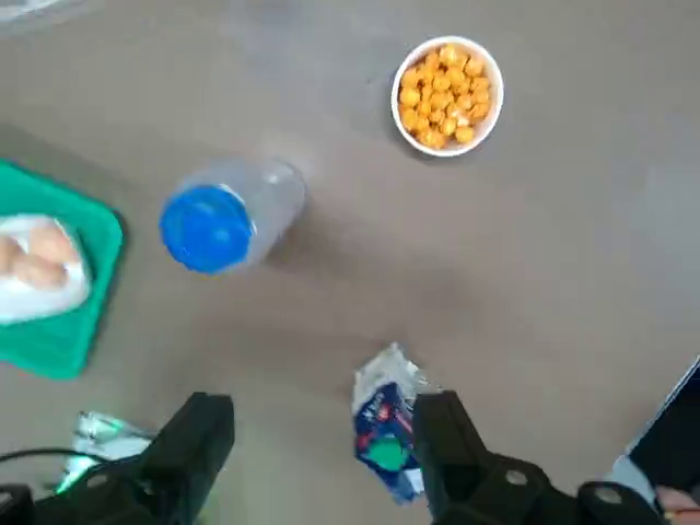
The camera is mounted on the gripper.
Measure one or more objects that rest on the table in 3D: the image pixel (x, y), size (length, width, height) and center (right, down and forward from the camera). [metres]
- blue and white snack packet: [386, 388]; [0.088, 0.070, 0.191]; [0.060, 0.178, 0.506] m

